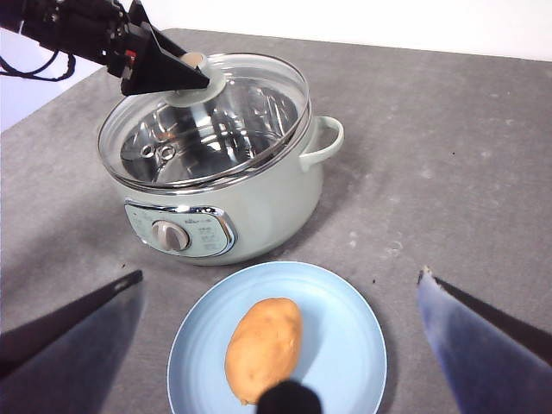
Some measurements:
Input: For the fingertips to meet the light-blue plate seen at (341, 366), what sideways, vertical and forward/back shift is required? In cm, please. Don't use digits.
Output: right: five centimetres; down: twenty centimetres; forward: seventeen centimetres
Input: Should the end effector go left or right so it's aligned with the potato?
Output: left
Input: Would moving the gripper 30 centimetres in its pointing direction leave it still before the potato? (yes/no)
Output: no
